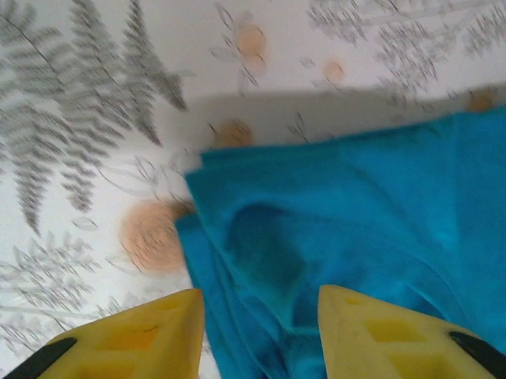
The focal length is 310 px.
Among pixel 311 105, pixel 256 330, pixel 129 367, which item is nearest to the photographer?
pixel 129 367

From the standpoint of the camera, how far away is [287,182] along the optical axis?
134 mm

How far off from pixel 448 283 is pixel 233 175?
13.8cm

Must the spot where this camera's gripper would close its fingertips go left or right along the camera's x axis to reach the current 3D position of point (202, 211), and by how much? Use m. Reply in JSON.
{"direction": "left", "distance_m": 0.025}

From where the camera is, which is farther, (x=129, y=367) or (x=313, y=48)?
(x=313, y=48)

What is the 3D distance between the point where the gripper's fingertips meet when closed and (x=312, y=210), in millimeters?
57

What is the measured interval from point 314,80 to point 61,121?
112 mm

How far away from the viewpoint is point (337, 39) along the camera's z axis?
14.1 cm

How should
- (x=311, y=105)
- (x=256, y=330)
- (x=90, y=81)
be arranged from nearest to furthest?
(x=90, y=81) < (x=311, y=105) < (x=256, y=330)

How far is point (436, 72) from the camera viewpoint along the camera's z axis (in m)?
0.157

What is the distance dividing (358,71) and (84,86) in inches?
4.82

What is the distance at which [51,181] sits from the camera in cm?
13.2

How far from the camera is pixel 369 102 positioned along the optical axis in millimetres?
154

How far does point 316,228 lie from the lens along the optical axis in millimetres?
144

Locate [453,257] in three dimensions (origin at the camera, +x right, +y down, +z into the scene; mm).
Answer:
(110, 38, 169)

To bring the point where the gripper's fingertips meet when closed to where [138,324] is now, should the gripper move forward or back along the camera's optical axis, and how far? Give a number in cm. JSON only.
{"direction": "back", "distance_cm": 2.2}

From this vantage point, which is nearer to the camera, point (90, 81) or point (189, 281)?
point (90, 81)

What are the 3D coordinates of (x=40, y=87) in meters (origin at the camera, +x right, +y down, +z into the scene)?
(-0.086, -0.041, 0.122)

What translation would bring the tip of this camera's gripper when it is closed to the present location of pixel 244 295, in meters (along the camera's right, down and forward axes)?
(-0.007, 0.020, 0.064)

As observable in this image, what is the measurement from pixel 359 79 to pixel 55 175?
0.478 ft

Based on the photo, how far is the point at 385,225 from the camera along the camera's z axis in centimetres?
14.7

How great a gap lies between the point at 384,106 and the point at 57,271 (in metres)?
0.179

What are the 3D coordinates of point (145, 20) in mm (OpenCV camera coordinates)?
(-44, -68, 123)

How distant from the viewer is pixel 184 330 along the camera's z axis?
7.3 centimetres

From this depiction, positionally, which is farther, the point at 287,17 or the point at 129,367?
the point at 287,17

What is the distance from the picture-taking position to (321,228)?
0.144 meters

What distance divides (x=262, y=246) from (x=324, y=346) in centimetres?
6.0
